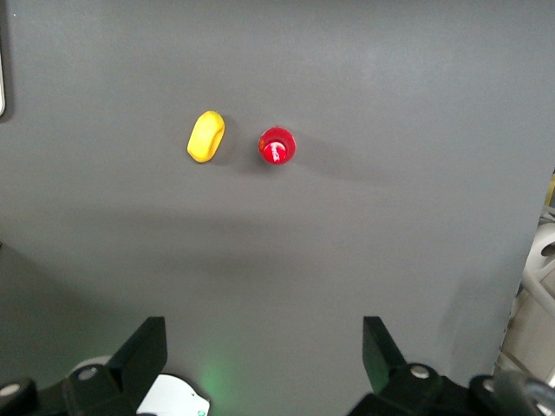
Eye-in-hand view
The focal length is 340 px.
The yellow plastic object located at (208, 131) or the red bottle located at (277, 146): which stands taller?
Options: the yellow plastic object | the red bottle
the red bottle
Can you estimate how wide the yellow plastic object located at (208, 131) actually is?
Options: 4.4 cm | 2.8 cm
4.4 cm
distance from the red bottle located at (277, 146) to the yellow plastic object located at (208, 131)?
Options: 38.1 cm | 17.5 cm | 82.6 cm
17.5 cm
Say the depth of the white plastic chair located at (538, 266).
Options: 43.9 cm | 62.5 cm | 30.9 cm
62.5 cm
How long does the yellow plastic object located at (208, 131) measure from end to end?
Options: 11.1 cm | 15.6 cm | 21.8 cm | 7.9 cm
7.9 cm
